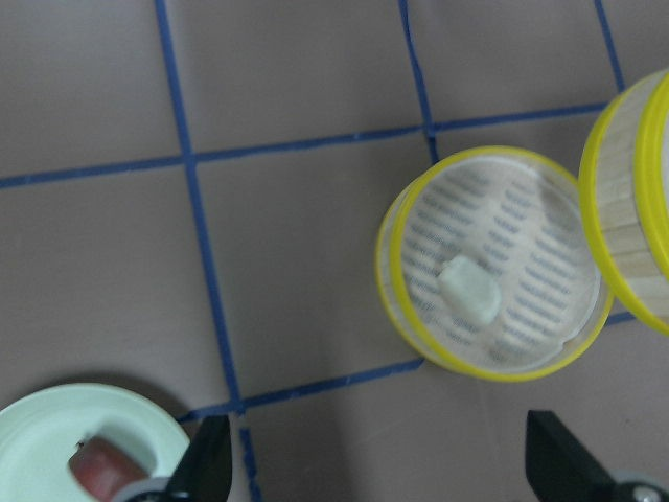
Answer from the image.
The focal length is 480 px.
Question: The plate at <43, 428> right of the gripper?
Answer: No

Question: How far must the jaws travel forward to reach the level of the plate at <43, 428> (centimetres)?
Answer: 24.2 cm more.

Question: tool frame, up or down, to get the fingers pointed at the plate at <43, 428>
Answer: You'd move down.

